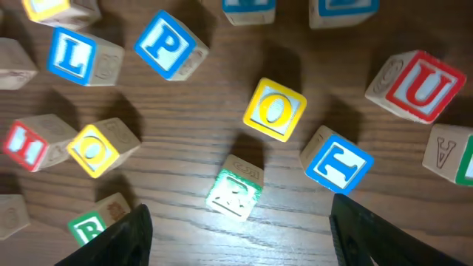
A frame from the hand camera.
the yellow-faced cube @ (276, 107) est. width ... 3 cm
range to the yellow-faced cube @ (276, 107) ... 14 cm
